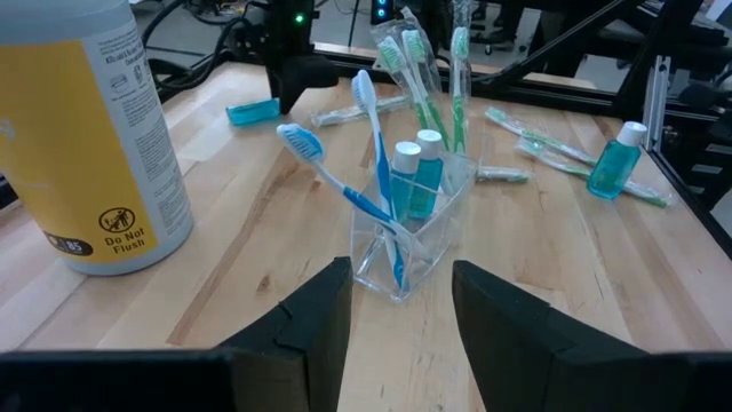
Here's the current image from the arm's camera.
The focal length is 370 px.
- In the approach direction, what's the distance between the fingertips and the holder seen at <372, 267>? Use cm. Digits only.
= 20.2
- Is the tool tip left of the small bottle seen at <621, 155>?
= yes
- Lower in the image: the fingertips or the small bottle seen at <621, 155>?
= the fingertips
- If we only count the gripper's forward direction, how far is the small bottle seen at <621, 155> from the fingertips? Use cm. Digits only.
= 31.6
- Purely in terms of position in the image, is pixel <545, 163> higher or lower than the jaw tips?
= higher
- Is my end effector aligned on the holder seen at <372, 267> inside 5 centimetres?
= no
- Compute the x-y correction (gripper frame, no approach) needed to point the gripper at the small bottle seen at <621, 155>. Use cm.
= right: 27.4, then down: 2.8
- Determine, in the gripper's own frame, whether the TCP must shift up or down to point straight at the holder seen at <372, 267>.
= down
